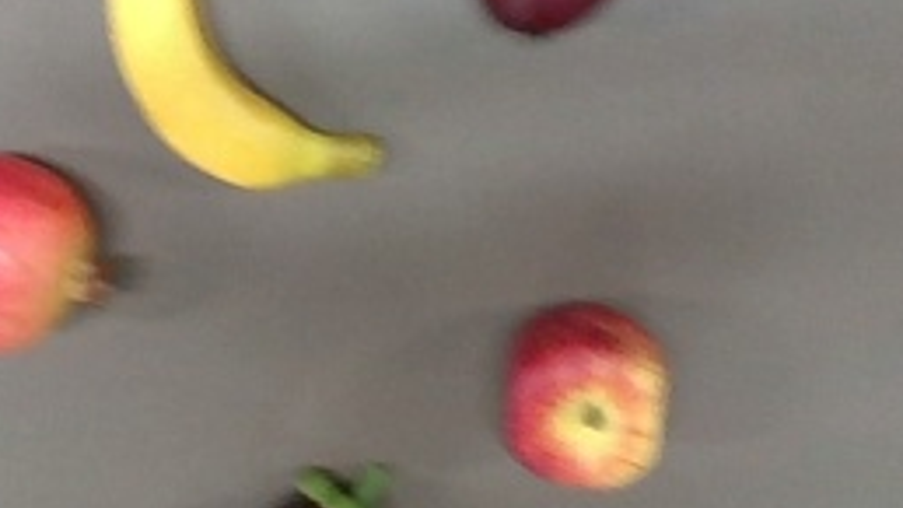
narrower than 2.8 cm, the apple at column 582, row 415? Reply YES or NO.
NO
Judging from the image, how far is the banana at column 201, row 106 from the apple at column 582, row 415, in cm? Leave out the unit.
19.3
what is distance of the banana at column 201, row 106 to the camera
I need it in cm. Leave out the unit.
54.3
